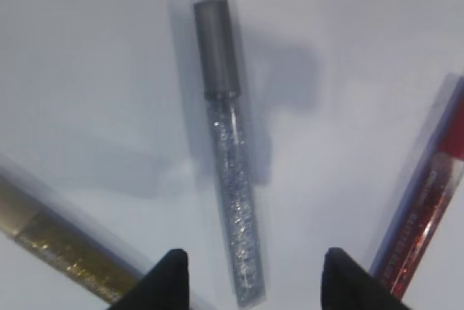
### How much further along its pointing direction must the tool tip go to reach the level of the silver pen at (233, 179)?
around 4.3 centimetres

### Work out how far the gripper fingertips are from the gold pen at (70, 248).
around 7.7 centimetres

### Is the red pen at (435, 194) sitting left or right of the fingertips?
right

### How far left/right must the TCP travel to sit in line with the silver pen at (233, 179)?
left 0.9 centimetres

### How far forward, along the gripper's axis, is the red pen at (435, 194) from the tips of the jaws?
around 5.6 centimetres

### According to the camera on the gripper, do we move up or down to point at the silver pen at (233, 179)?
up

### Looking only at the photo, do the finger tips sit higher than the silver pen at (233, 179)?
no

